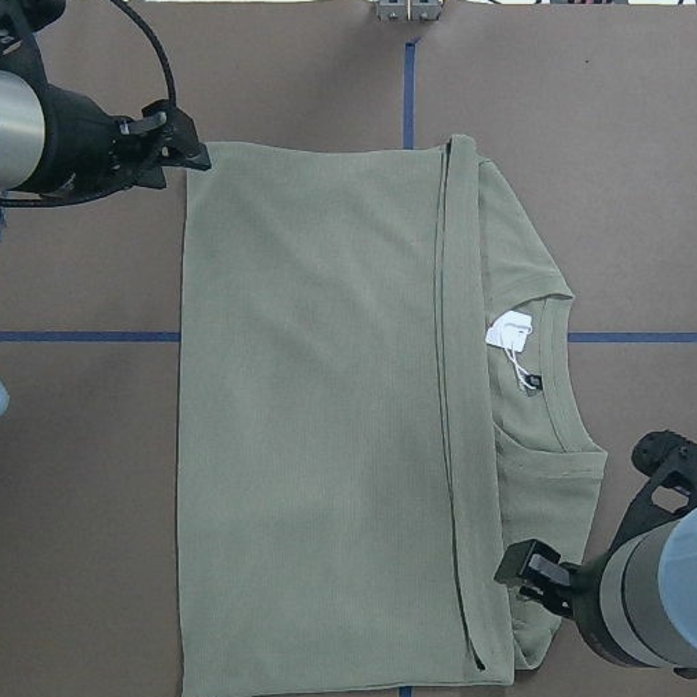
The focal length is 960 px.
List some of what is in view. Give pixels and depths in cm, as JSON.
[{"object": "white paper price tag", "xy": [510, 332], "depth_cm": 89.7}]
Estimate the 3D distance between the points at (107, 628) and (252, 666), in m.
0.131
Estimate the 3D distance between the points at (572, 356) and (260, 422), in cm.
29.2
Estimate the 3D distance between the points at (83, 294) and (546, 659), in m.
0.542
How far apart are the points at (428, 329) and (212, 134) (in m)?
0.316
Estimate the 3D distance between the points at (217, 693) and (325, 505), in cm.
17.6
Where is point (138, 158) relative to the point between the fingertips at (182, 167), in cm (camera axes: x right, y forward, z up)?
-0.6, -10.2, -2.4
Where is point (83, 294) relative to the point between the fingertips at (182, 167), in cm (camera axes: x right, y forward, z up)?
-11.9, 9.8, -9.1
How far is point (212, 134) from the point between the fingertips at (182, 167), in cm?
19.3
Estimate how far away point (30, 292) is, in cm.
90.8
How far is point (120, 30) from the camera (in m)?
1.025
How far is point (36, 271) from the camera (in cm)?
92.5
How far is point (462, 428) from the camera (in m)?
0.855
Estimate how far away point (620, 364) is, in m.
0.893
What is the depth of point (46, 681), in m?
0.786
